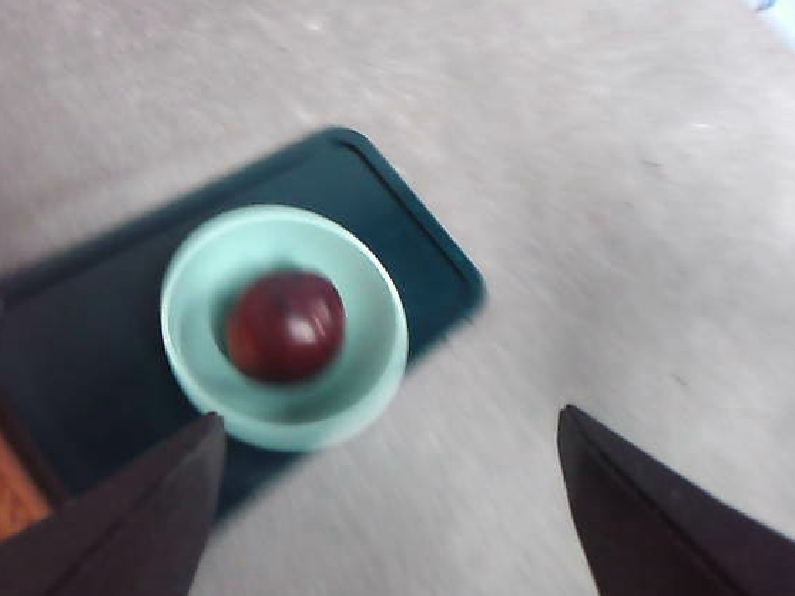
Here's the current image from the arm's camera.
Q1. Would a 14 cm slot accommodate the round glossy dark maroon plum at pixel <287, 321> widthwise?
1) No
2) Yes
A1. 2)

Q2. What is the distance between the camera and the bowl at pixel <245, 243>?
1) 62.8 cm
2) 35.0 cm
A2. 2)

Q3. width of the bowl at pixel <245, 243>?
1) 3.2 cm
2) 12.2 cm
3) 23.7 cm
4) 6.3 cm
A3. 2)

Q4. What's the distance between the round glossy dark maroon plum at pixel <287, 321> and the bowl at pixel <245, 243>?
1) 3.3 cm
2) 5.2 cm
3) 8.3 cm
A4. 2)

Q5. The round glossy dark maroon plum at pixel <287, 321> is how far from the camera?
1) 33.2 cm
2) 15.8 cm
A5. 1)

